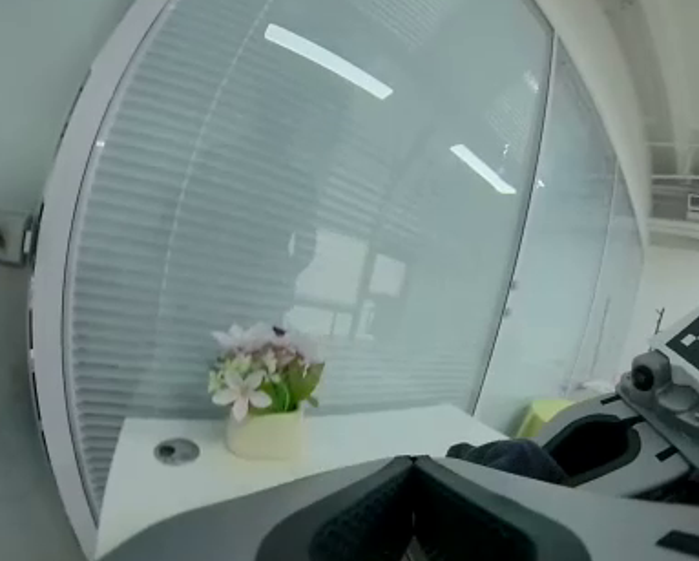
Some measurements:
Q1. I'd like the distance from the camera to the spot at [289, 112].
A: 310 millimetres
B: 485 millimetres
A1. B

Q2. Give the depth of the spot at [181, 505] relative to the camera.
A: 515 millimetres
B: 2194 millimetres
C: 1062 millimetres
D: 249 millimetres
A2. D

Q3. Depth reading at the spot at [519, 280]?
A: 438 millimetres
B: 225 millimetres
C: 852 millimetres
A3. C

Q4. Give an estimate of the distance between the spot at [519, 280] and the spot at [595, 240].
A: 1838 millimetres
B: 469 millimetres
C: 928 millimetres
A4. C

Q5. camera to the spot at [466, 510] longer than camera to the spot at [595, 240]?
A: No
B: Yes
A5. A

Q6. Please determine whether the spot at [650, 304] is closer to the camera than the spot at [469, 139].
A: No
B: Yes
A6. A

